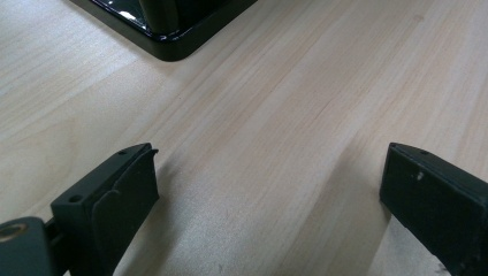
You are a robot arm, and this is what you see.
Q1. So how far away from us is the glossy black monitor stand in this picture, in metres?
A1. It's roughly 0.121 m from the lens.

